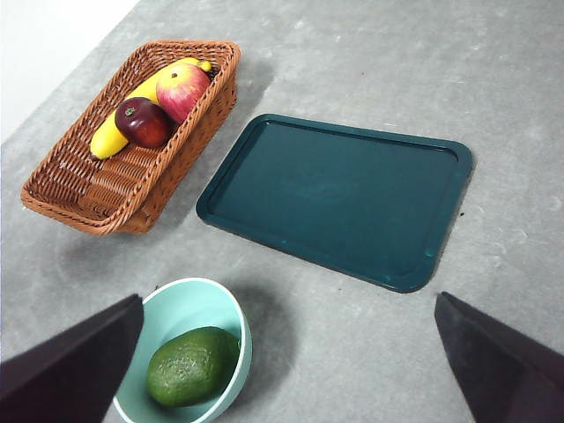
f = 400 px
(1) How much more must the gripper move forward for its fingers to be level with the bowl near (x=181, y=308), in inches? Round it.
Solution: approx. 8 inches
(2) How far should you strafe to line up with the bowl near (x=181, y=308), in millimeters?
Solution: left by 99 millimeters
